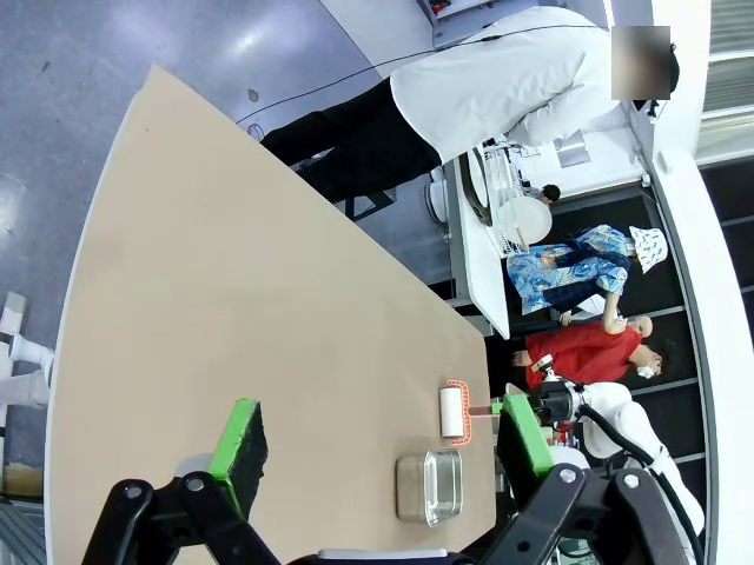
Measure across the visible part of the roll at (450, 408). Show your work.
Physical size: about 10.6 cm
Edges: (450, 387), (452, 438)
Size in pixels = sqrt((452 - 450)^2 + (438 - 387)^2) = 51 px
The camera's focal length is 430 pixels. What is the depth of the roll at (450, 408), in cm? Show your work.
Distance from the camera = focal length * physical size / size in pixels = 430 * 10.6 / 51 = 89.4 cm
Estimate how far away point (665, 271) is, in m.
3.98
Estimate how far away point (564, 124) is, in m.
1.03
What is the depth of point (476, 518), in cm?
95.2
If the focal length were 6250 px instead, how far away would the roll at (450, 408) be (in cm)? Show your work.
Distance from the camera = focal length * physical size / size in pixels = 6250 * 10.6 / 51 = 1299.0 cm
